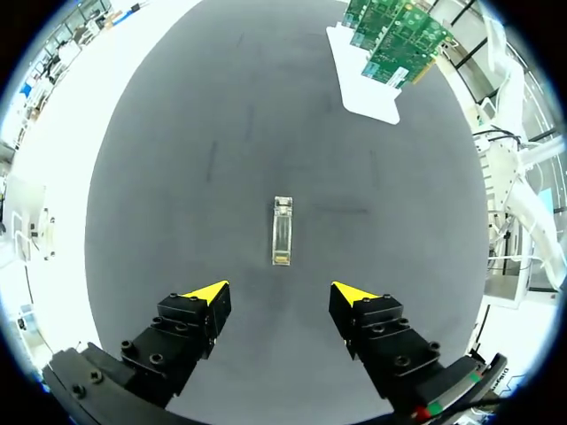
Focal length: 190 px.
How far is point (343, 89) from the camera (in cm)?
18.3
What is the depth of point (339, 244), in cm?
16.4
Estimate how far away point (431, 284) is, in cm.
17.0
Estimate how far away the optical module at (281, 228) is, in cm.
16.2
